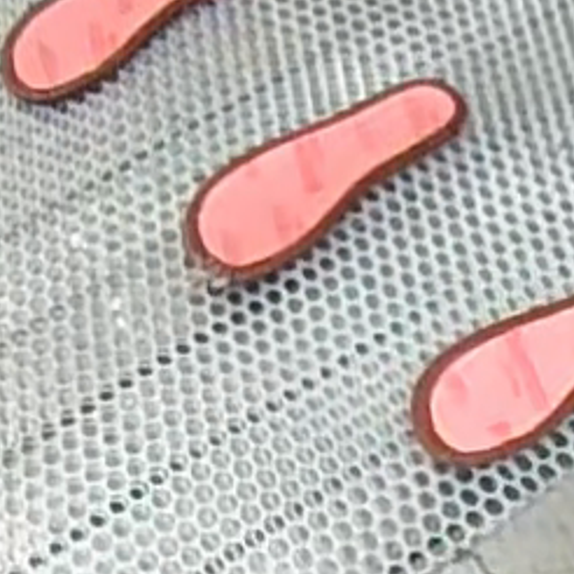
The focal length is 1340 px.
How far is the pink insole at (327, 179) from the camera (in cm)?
91.2
